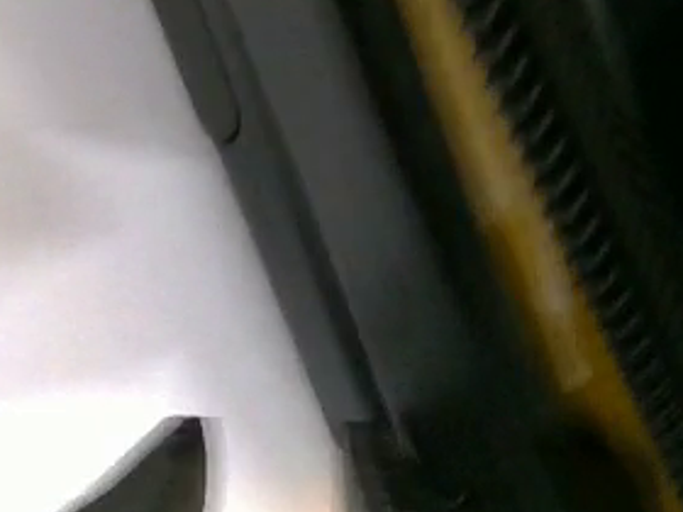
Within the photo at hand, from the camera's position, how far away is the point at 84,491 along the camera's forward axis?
0.560 feet

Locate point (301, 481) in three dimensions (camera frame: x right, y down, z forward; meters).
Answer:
(-0.009, 0.048, 0.200)

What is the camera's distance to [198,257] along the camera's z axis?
7.31 inches

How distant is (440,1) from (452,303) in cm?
3.8

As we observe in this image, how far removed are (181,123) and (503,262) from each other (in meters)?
0.083

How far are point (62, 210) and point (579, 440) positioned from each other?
0.317ft

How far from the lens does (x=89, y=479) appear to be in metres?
0.171

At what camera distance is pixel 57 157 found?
168mm

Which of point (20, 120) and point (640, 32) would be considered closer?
point (640, 32)

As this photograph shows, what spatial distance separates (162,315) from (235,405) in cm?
2.5

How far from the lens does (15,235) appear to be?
163mm

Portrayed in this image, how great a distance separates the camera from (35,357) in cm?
16.5

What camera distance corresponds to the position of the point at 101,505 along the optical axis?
0.337ft

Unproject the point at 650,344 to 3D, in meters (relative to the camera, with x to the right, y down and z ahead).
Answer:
(0.039, 0.011, 0.121)

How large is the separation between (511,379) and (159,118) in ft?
0.290

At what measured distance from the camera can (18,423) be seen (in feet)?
0.535

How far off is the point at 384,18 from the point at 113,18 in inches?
2.92

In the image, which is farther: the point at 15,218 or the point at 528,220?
the point at 15,218

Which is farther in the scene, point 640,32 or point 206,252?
point 206,252

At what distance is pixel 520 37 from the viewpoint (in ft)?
0.372

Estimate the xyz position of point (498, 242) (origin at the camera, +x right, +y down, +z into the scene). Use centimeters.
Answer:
(2.0, -0.2, 12.2)
